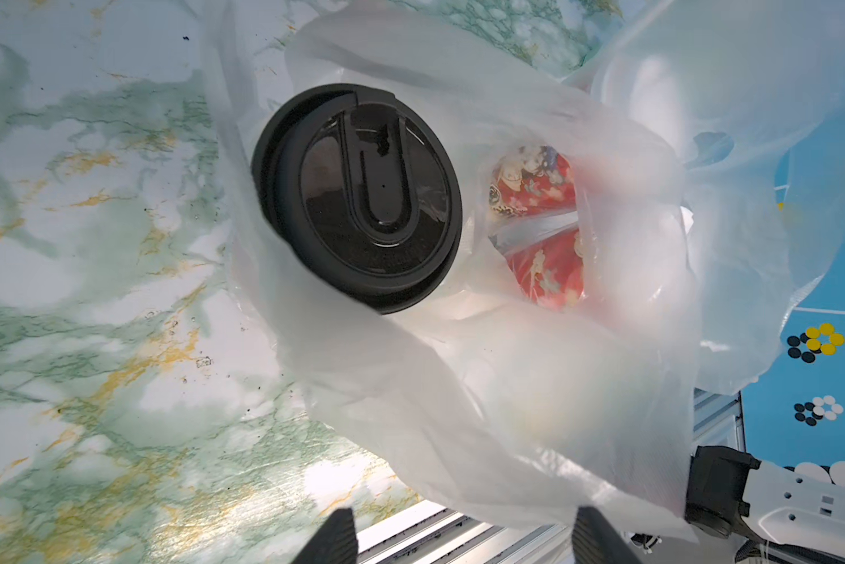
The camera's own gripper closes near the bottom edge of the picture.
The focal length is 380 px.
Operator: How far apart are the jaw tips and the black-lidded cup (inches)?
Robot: 4.6
